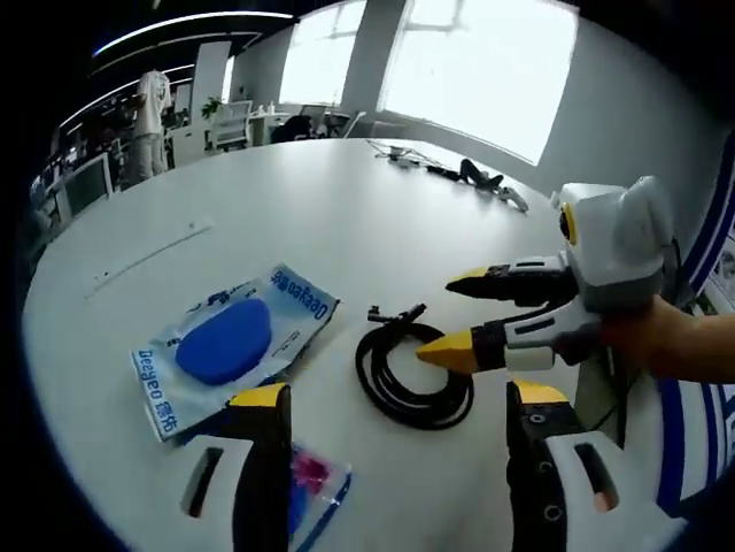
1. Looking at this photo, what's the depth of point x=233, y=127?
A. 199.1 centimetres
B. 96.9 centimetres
A
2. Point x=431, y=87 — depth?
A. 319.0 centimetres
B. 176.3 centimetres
B
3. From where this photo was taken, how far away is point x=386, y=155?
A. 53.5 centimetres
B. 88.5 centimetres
B
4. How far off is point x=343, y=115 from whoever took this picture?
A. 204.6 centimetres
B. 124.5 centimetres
A
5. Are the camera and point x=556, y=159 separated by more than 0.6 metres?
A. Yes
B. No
A
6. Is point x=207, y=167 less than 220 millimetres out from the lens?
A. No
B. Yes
A
